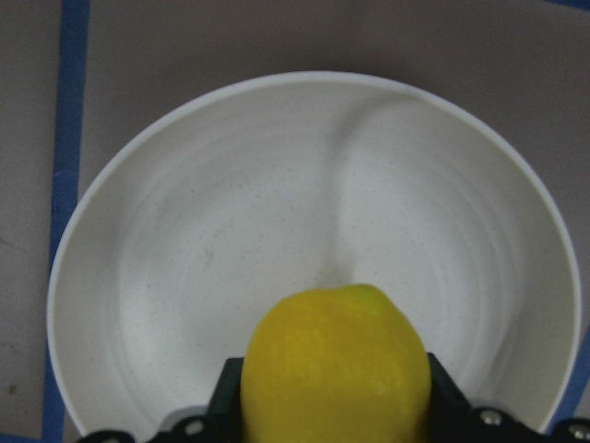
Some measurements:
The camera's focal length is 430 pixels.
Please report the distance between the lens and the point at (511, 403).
Maybe 177 millimeters.
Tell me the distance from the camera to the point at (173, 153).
It's 152 millimeters away.
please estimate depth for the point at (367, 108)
Roughly 148 millimeters.
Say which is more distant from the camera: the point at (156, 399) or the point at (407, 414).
The point at (156, 399), I'd say.
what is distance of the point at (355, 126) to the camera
It's 156 millimeters away.
